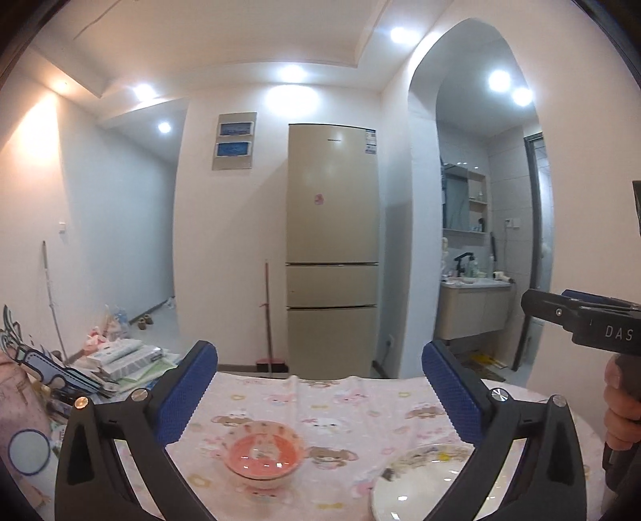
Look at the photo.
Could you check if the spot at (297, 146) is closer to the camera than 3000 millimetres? yes
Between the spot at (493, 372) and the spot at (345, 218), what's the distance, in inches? Somewhere around 75.4 inches.
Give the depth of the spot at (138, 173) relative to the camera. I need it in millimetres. Roughly 2463 millimetres from the viewpoint.
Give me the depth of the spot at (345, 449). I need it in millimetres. Depth: 355 millimetres.
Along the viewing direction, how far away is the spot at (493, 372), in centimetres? Estimated at 169.0 centimetres.
